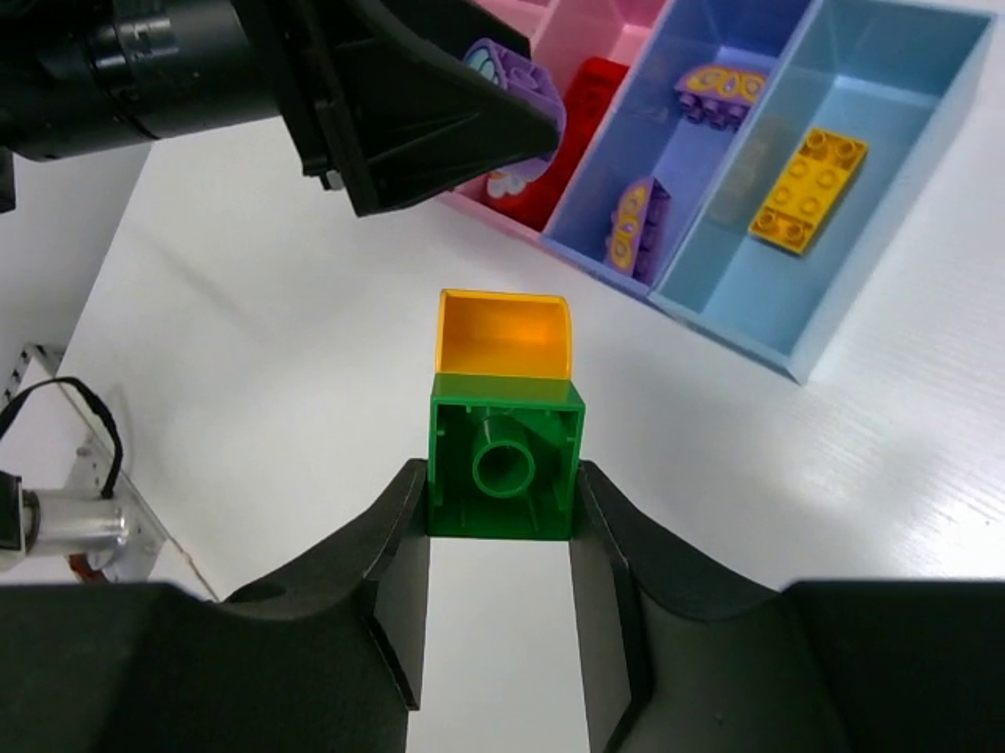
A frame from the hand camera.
**Question:** Width across the yellow brick at (822,168), please. (Unit: inches)
**Answer:** 1.2 inches

**Question:** Using depth, how far is the yellow brick at (822,168) from the green brick at (504,432)? (Unit: inches)
**Answer:** 11.1 inches

**Question:** how long is the yellow brick at (822,168) actually, not in the image
(Unit: inches)
**Answer:** 2.5 inches

**Question:** between the green brick at (504,432) and the yellow brick at (822,168) which is further from camera
**Answer:** The yellow brick

